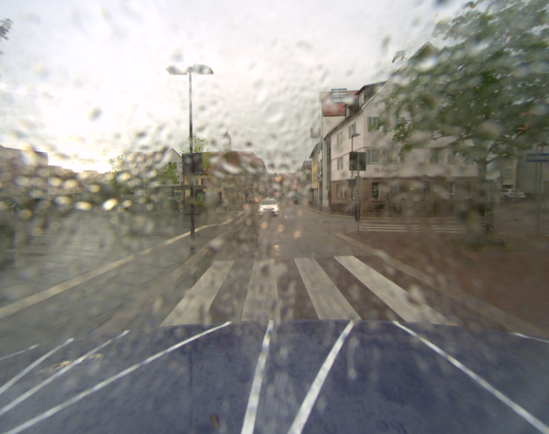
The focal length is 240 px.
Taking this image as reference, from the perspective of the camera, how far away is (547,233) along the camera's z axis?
10002mm

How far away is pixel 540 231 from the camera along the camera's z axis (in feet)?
35.0

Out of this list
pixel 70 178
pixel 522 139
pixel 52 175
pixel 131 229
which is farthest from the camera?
pixel 70 178

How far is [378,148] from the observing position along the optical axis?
1902 centimetres

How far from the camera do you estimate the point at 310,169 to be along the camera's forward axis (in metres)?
60.8

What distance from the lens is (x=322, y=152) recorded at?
108ft

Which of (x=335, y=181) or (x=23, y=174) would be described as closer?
(x=335, y=181)

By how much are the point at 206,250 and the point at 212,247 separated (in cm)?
51

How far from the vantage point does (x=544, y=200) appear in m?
33.7

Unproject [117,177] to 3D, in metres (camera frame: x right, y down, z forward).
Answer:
(-20.27, -5.20, 30.72)

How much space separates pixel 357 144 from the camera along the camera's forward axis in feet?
66.1

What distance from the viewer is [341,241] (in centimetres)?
928

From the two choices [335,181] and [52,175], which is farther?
[52,175]

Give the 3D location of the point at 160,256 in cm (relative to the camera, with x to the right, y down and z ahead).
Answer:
(-331, 113, 705)

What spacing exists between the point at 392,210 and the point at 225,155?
45.9 meters

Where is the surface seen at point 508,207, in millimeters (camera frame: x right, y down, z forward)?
(21898, -889, 22668)

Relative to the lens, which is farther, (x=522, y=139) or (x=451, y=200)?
(x=451, y=200)

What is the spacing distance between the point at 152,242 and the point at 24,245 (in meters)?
4.16

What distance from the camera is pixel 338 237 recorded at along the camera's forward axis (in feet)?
32.7

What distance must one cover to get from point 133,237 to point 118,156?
26.1 meters

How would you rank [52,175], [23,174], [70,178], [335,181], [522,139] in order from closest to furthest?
[522,139] → [335,181] → [23,174] → [52,175] → [70,178]

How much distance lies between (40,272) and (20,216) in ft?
76.9

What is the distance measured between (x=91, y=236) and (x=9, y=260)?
3749 mm
